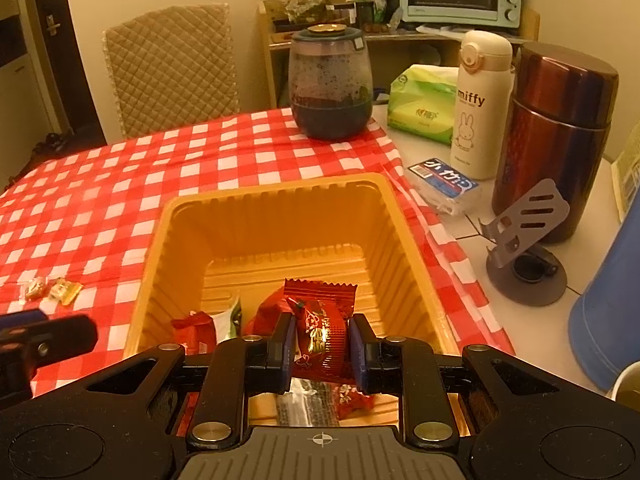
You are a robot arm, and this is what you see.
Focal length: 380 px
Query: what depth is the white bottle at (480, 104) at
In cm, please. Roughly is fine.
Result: 40
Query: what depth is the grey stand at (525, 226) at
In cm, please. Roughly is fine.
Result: 30
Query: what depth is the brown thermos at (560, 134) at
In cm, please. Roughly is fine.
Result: 29
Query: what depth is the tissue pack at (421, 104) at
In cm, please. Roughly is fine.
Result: 54
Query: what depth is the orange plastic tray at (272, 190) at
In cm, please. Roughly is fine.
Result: 35
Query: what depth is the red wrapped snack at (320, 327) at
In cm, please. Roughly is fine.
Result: 13
